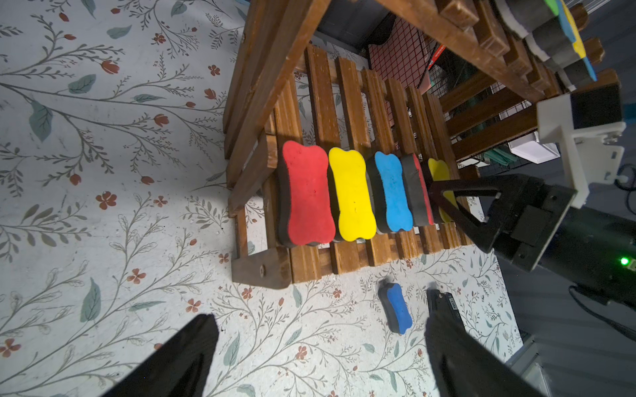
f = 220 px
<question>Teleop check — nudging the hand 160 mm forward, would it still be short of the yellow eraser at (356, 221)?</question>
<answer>No</answer>
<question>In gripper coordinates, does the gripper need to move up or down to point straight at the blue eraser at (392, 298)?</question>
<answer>Down</answer>
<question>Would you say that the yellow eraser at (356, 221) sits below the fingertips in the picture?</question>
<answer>No</answer>
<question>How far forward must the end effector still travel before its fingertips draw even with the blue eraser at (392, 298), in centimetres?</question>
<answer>Approximately 18.7 cm</answer>
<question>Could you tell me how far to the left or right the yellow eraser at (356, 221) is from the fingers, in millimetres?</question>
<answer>30 mm to the right</answer>
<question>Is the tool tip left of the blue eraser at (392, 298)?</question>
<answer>Yes</answer>
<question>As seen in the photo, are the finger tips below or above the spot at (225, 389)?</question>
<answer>Above</answer>
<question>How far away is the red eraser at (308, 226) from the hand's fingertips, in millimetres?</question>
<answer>Approximately 63 mm</answer>
